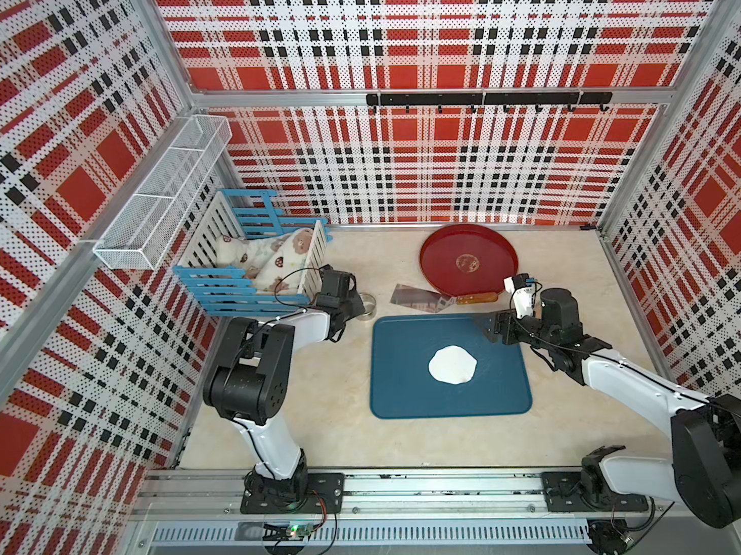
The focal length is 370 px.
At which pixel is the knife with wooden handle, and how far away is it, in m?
(434, 302), 1.053 m
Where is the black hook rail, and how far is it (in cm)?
(569, 99), 90.5 cm
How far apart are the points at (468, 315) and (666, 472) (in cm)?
55.9
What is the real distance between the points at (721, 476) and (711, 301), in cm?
55.6
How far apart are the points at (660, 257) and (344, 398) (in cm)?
91.2
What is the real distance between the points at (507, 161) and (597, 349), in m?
0.659
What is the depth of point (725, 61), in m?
0.798
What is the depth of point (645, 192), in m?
1.070
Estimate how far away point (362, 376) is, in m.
0.909
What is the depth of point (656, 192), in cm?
102.5
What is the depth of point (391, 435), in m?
0.823
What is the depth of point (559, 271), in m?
1.121
